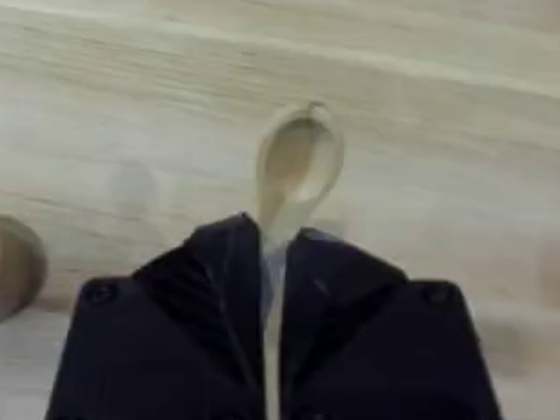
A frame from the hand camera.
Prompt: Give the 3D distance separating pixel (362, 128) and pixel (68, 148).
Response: 0.179 meters.

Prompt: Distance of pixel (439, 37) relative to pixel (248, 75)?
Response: 0.130 meters.

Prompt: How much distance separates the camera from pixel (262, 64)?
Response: 0.419 meters.

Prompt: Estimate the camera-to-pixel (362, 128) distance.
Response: 0.415 meters.

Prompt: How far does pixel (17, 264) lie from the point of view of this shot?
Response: 0.338 meters.

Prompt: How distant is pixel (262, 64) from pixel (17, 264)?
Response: 0.190 meters.

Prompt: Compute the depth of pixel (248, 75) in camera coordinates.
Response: 0.416 meters.

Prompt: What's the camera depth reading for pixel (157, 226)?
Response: 0.384 meters.

